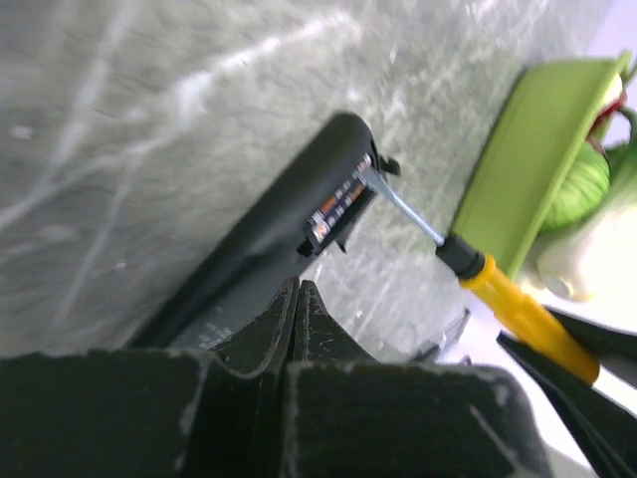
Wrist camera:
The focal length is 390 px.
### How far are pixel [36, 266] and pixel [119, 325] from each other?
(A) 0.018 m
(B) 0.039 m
B

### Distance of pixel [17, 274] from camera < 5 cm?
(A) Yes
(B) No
B

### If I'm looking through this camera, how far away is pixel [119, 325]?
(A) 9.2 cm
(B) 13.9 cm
B

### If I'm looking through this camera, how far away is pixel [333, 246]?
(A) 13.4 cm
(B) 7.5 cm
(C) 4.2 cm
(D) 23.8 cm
D

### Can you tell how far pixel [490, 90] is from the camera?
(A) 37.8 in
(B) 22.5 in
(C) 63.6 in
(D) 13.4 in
D

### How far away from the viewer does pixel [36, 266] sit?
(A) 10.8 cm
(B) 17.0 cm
A

